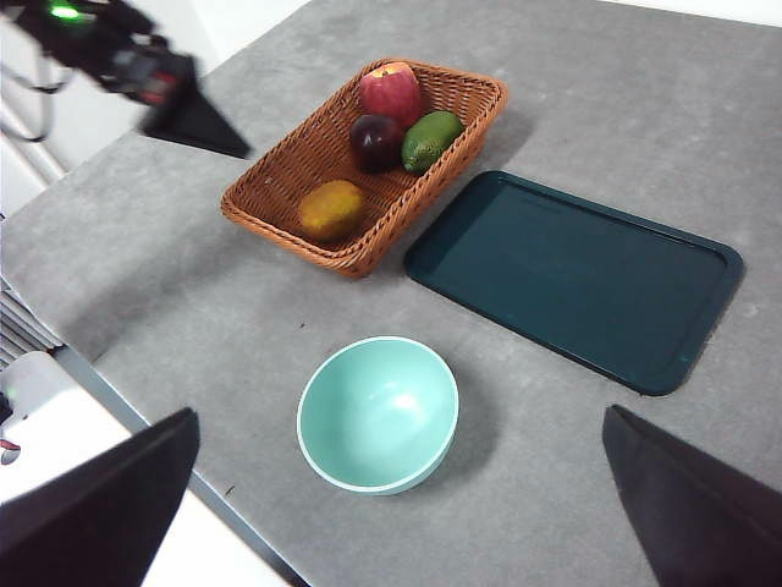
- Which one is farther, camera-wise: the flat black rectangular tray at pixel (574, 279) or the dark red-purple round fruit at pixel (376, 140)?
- The dark red-purple round fruit.
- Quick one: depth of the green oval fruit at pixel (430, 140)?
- Approx. 56.2 cm.
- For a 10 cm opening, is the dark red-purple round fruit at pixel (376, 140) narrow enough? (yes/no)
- Yes.
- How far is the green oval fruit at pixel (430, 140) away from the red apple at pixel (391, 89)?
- Approx. 8.8 cm.
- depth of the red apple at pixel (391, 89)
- Approx. 60.3 cm.
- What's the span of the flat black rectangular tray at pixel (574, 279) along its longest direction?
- Approx. 26.9 cm.
